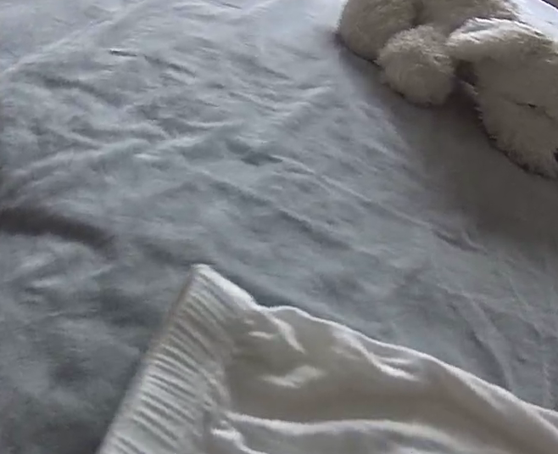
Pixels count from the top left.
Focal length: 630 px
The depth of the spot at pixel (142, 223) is 28 cm.
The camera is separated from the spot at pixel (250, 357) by 22 cm.
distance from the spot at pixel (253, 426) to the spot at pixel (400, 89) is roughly 37 cm
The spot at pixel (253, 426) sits 21 cm from the camera.
